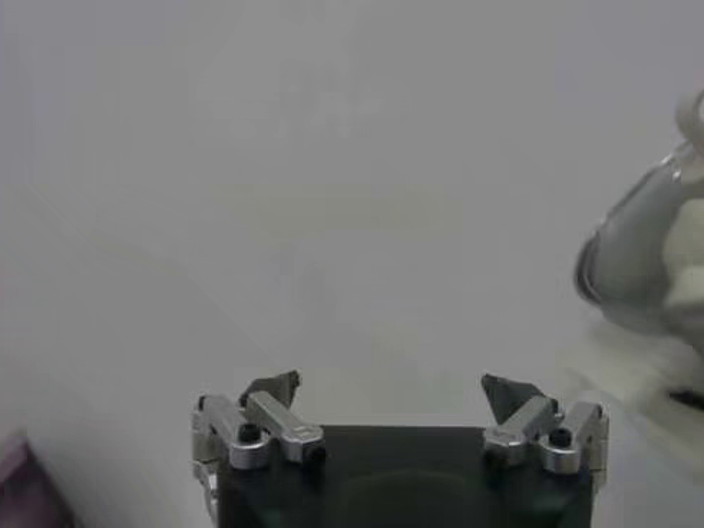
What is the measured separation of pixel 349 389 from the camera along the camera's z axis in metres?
0.51

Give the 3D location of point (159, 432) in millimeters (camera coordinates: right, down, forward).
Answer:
(-213, 187, 532)

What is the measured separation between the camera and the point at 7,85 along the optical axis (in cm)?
55.2

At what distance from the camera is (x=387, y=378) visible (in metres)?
0.50

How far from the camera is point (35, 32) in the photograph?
54.8 cm

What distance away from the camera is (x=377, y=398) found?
501 mm

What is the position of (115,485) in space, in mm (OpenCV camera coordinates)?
(-267, 250, 539)

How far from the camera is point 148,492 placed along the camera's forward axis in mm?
535

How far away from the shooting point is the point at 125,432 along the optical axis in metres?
0.54

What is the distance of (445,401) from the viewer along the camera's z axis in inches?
19.31

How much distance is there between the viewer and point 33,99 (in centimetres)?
54.9
